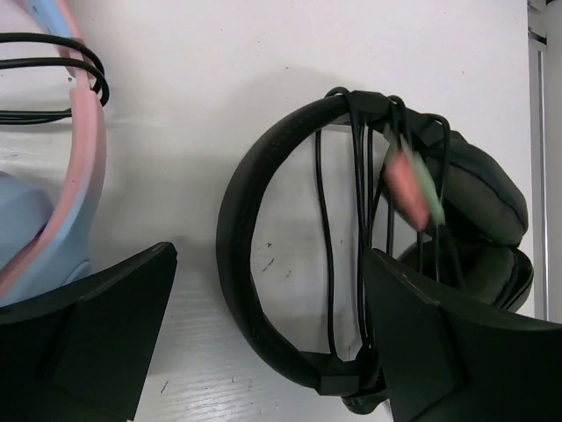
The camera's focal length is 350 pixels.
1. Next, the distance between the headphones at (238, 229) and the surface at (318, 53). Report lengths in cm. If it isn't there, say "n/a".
About 13.8 centimeters.
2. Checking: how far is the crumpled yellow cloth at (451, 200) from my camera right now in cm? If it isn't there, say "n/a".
n/a
